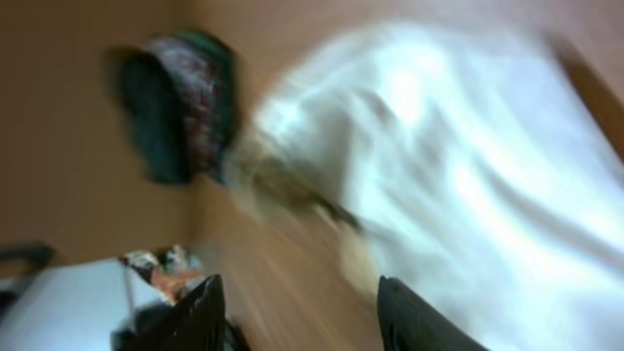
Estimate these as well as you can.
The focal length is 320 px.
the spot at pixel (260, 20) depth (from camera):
0.355 m
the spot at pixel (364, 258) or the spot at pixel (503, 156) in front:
the spot at pixel (503, 156)
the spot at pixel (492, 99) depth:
0.145 m
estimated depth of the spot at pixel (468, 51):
0.153 m
